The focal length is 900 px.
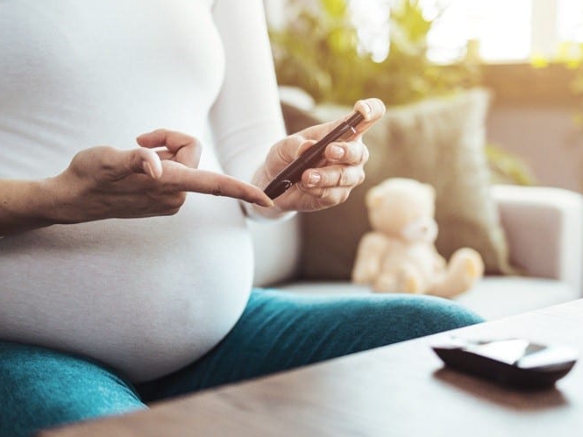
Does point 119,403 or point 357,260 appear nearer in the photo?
point 119,403

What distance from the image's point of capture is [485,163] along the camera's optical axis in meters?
2.31

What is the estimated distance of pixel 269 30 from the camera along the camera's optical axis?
119 inches

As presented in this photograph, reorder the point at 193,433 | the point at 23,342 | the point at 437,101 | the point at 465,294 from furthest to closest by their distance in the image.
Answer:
1. the point at 437,101
2. the point at 465,294
3. the point at 23,342
4. the point at 193,433

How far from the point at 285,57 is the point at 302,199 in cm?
191

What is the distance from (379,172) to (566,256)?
0.51 meters

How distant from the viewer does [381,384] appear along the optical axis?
25.6 inches

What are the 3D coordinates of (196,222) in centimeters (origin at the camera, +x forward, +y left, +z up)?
(100, 11, 0)

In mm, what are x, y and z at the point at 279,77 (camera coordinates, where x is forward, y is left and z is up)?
(2878, 40, 455)

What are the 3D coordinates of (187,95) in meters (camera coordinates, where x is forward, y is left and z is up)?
(1.06, 0.12, 0.15)

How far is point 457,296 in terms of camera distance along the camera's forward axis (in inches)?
76.3

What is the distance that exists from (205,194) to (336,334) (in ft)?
0.71

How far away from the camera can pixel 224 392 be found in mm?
613

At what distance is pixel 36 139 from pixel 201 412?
1.59ft

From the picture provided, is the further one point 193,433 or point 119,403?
point 119,403

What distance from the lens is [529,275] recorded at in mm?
2222

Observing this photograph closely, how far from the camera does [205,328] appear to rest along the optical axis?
983 millimetres

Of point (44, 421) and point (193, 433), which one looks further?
point (44, 421)

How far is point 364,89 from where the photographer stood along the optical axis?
2832mm

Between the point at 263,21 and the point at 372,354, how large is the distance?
67 centimetres

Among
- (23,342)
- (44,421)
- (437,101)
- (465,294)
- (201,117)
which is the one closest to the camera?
(44,421)

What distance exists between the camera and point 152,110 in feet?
3.29

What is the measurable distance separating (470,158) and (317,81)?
725 mm
